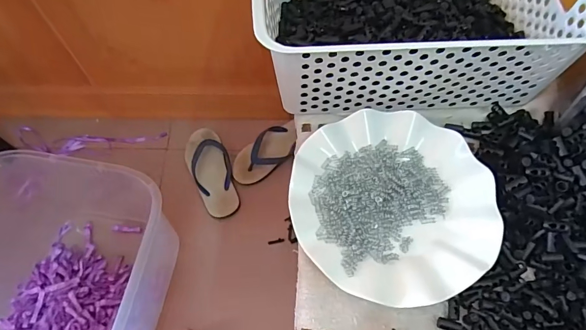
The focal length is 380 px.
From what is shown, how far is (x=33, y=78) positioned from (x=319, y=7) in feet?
2.628

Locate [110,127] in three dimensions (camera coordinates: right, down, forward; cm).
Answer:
(-47.8, -9.8, 100.0)

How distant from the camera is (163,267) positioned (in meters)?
0.803

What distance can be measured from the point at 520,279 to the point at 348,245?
0.153 metres

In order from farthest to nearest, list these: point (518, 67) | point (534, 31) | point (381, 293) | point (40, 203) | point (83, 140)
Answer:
point (83, 140)
point (40, 203)
point (534, 31)
point (518, 67)
point (381, 293)

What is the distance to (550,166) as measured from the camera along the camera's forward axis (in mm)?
342

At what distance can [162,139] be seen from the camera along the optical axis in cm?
96.9

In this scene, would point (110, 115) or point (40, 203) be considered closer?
point (40, 203)

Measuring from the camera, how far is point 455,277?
31.9 cm

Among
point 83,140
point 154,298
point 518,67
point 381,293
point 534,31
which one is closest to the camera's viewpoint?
point 381,293

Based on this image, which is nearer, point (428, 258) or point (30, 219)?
point (428, 258)

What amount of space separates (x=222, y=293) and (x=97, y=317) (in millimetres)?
246

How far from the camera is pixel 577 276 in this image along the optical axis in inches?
12.71

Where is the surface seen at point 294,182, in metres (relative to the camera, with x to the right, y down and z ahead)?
(0.001, 0.016, 0.354)

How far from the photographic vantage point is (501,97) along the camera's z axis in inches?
15.42

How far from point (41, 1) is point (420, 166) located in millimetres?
702

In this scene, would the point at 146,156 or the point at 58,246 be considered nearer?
the point at 58,246

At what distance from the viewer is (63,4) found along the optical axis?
68.6cm

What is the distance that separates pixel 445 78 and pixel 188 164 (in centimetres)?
68.8

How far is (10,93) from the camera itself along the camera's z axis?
920 millimetres

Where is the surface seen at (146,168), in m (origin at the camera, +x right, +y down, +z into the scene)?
(-0.360, 0.008, 0.935)

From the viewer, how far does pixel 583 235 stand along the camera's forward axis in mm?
338

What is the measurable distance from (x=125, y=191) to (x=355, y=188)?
68.3 centimetres
